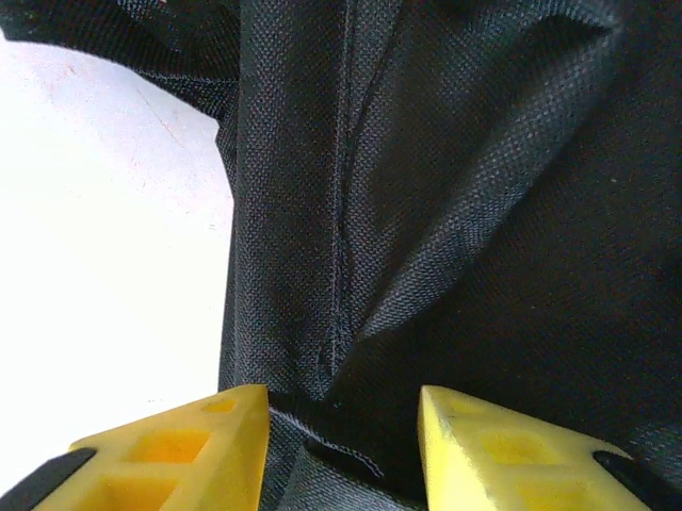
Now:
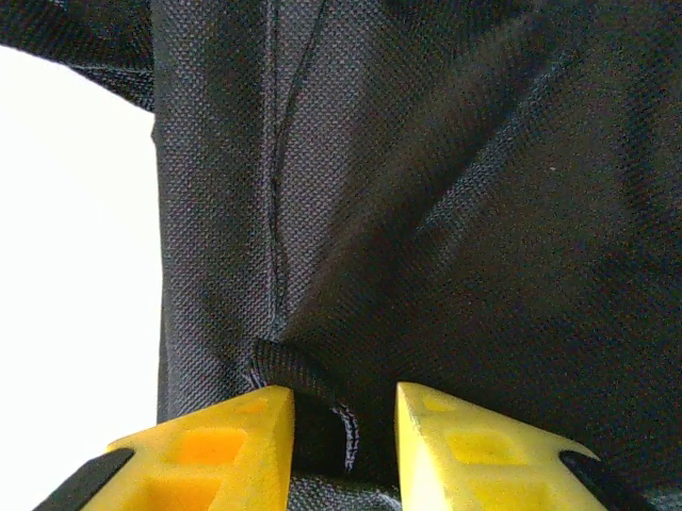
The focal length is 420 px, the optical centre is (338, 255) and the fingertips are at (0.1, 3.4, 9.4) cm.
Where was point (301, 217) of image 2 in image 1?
[367, 217]
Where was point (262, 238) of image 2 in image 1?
[329, 236]
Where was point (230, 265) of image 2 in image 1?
[299, 260]
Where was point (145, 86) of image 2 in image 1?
[212, 95]
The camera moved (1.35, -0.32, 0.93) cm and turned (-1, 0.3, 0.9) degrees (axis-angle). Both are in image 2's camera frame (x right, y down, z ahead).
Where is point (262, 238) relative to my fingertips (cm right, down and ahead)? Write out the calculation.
In image 1: (329, 236)
Lens distortion: small
With the camera's turn undone = (329, 236) rotated by (1, -0.3, -0.9) degrees = (326, 229)
Parallax in x = 326 − 262 = 64 px
Pixels from centre = 326 − 338 = -12 px
Depth = (focal length × move right − pixels from centre × move ahead) ÷ parallax = (420 × 1.35 − (-12) × 0.93) ÷ 64 = (567 − (-11.16)) ÷ 64 = 578.16 ÷ 64 = 9.0 cm
Right of the camera = (x − centre x) × depth ÷ focal length = (262 − 338) × 9.0 ÷ 420 = -1.6 cm
Down from the camera = (y − centre y) × depth ÷ focal length = (238 − 255) × 9.0 ÷ 420 = -0.4 cm
Offset = (right, down, depth) − fingertips = (-1.6, -0.4, 9.0) − (0.1, 3.4, 9.4) = (-1.7, -3.8, -0.4) cm
If I closed now, would that point be between the fingertips? no
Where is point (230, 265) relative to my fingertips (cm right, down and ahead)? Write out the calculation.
In image 1: (299, 260)
Lens distortion: small
With the camera's turn undone = (299, 260) rotated by (1, -0.3, -0.9) degrees = (297, 253)
Parallax in x = 297 − 230 = 67 px
Pixels from centre = 297 − 338 = -41 px
Depth = (focal length × move right − pixels from centre × move ahead) ÷ parallax = (420 × 1.35 − (-41) × 0.93) ÷ 67 = (567 − (-38.13)) ÷ 67 = 605.13 ÷ 67 = 9.0 cm
Right of the camera = (x − centre x) × depth ÷ focal length = (230 − 338) × 9.0 ÷ 420 = -2.3 cm
Down from the camera = (y − centre y) × depth ÷ focal length = (265 − 255) × 9.0 ÷ 420 = 0.2 cm
Offset = (right, down, depth) − fingertips = (-2.3, 0.2, 9.0) − (0.1, 3.4, 9.4) = (-2.4, -3.2, -0.4) cm
If I closed now, would that point be between the fingertips? no
